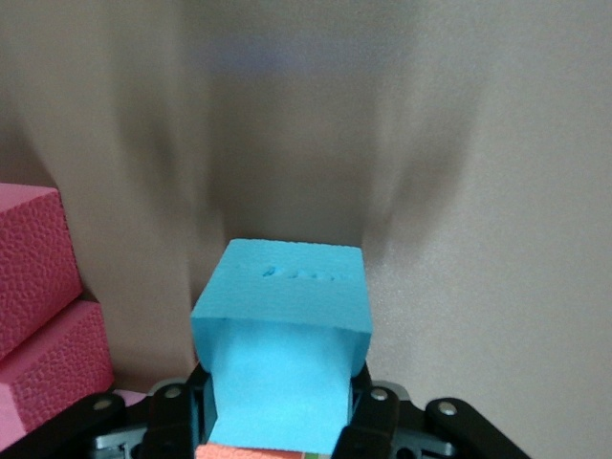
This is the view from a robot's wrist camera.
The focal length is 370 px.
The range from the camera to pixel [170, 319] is 7.9 inches.
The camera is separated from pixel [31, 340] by 6.8 inches.
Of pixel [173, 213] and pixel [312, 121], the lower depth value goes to pixel [312, 121].
